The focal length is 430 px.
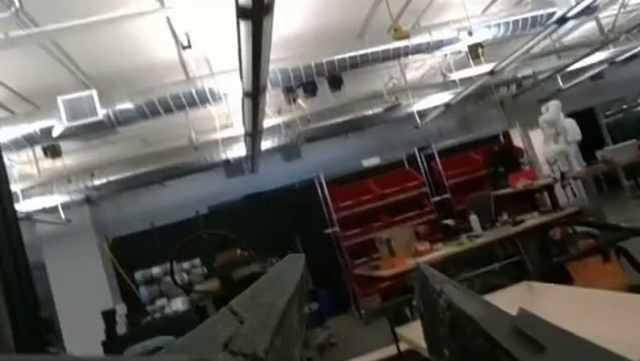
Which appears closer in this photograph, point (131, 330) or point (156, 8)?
point (131, 330)

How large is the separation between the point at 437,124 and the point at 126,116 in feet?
11.187

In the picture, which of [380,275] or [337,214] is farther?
[337,214]

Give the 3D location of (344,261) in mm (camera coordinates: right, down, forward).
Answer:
(244, 837, 4337)

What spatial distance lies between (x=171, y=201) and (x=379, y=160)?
2.435 m

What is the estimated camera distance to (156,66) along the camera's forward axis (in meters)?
3.672

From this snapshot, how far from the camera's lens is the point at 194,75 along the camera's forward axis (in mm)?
3963

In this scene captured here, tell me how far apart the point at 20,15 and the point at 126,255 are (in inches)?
88.88

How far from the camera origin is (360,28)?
401.5cm

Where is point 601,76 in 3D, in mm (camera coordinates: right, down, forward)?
(3288, -1211, 5012)

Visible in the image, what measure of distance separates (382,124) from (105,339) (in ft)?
12.035

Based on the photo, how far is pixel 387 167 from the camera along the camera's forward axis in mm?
4764

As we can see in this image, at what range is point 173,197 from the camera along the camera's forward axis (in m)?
4.810

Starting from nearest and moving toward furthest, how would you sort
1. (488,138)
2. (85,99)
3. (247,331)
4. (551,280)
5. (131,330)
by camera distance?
(247,331) → (131,330) → (551,280) → (85,99) → (488,138)

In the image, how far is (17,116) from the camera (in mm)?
3697

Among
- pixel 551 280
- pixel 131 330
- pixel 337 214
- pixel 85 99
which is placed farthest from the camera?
pixel 337 214

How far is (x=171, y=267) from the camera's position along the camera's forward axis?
2.784 meters

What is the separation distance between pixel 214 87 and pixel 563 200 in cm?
325.0

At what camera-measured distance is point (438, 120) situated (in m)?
5.120

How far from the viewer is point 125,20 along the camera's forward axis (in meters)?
3.054

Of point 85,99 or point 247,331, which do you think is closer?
point 247,331

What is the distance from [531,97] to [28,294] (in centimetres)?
552.8

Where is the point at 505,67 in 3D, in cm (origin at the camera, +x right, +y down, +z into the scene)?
(222.9, -135.6, 516.6)
